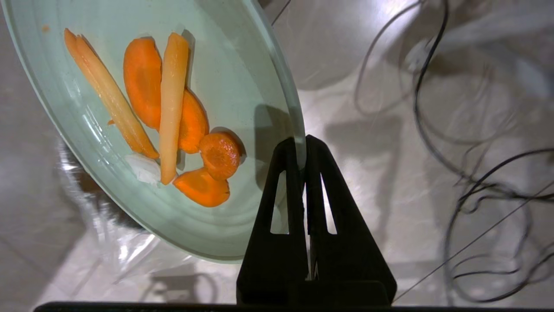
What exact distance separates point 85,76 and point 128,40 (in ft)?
0.142

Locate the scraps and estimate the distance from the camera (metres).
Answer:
(173, 126), 0.151 metres

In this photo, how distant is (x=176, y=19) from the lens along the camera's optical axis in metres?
0.135

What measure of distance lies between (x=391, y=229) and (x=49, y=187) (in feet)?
2.859

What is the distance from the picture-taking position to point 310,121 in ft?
1.945

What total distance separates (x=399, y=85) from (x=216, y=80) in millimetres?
503

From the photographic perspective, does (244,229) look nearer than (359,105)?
Yes

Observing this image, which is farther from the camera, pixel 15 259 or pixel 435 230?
pixel 15 259

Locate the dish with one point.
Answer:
(225, 69)

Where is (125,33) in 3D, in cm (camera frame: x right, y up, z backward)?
(-8.6, 6.9, -15.4)

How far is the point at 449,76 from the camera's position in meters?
0.535

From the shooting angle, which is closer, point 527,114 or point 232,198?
point 232,198

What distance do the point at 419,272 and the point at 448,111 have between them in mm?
367

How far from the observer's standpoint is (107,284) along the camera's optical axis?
0.772 meters

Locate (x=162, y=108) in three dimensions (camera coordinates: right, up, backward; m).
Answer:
(-0.062, 0.026, -0.148)

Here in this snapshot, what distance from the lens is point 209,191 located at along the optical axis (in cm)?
17.4

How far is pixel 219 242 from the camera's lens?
0.184 metres

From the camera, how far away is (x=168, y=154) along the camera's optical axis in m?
0.163

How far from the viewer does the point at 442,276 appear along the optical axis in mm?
631
